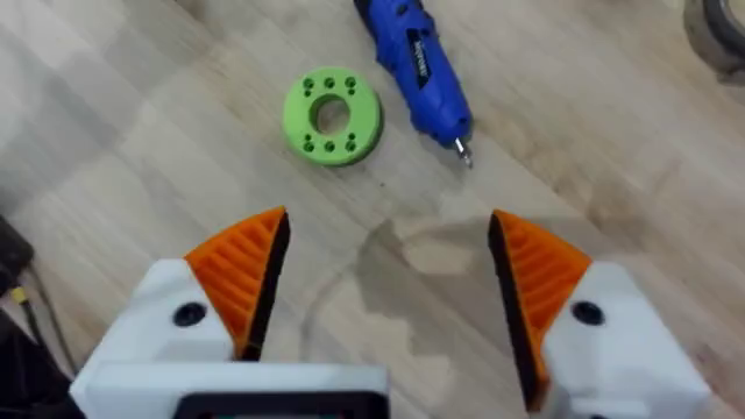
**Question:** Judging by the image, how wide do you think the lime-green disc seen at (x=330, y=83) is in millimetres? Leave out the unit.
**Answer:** 86

